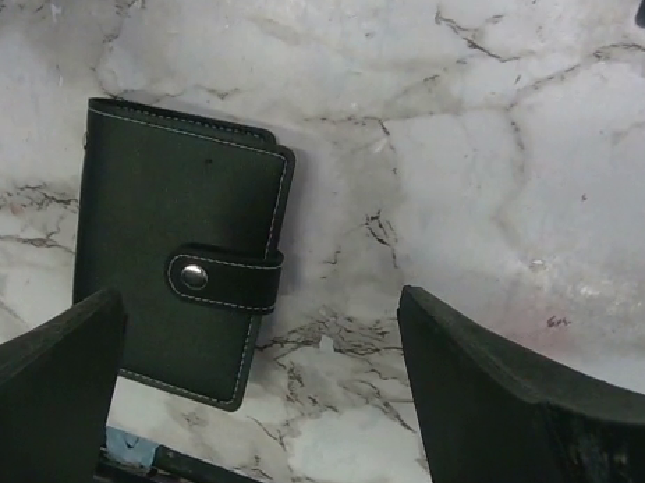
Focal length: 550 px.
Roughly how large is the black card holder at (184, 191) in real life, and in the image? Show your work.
Real size ≈ 10.7 cm
Edges: (161, 388), (193, 115)
Size in the image = √((193 − 161)² + (388 − 115)²) = 275 px
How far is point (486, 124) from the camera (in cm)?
18.0
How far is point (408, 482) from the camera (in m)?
0.219
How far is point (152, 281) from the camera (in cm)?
20.5
